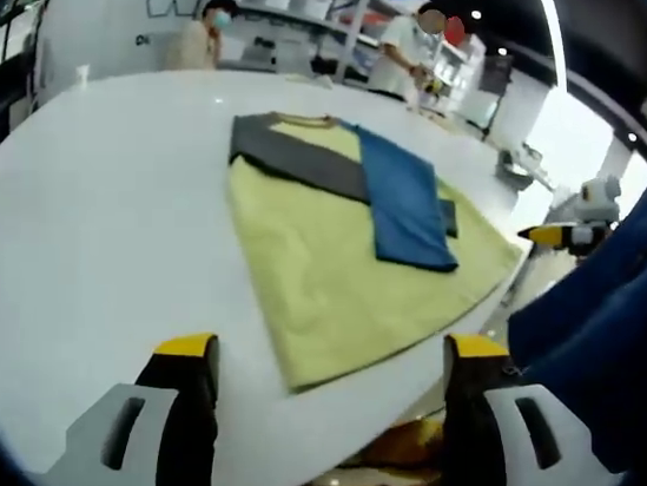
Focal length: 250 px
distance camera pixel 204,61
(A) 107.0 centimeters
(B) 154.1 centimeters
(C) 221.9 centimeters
(A) 107.0 centimeters
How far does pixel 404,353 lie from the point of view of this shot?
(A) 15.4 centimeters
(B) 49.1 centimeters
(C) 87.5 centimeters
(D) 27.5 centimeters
(A) 15.4 centimeters
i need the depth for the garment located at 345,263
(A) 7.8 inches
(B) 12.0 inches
(A) 7.8 inches
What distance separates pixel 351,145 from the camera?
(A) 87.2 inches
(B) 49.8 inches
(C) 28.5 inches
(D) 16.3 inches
(D) 16.3 inches
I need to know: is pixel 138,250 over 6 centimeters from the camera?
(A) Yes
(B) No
(A) Yes
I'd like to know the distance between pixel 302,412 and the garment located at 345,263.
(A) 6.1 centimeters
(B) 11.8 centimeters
(B) 11.8 centimeters
